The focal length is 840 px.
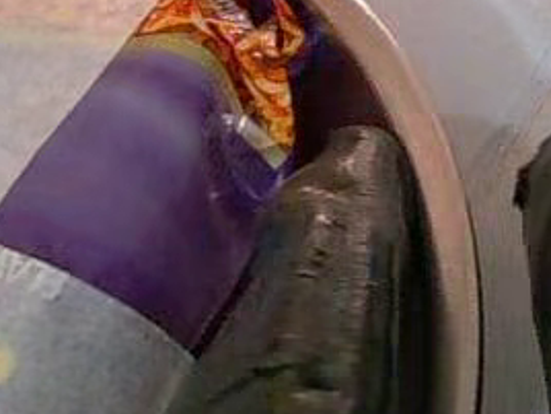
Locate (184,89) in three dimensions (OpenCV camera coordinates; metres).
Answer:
(-0.012, -0.015, 0.110)

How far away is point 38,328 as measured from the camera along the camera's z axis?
9.5 cm

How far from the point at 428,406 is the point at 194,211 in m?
0.037

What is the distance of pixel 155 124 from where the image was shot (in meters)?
0.106

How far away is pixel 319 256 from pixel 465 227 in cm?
2.7

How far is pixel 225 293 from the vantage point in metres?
0.104

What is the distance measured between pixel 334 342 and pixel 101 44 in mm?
66

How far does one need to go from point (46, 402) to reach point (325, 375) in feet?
0.135

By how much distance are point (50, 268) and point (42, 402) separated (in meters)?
0.014

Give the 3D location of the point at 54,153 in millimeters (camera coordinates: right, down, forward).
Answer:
(-26, -7, 105)

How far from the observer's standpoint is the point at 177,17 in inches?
4.65

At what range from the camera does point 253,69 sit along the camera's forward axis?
0.386 feet

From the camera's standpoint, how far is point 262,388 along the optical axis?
6.5 centimetres

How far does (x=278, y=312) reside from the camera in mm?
71

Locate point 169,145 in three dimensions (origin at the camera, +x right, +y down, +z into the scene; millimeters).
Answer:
(-13, -8, 105)

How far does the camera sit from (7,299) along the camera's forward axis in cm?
9.7

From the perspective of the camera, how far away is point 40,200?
4.01 inches
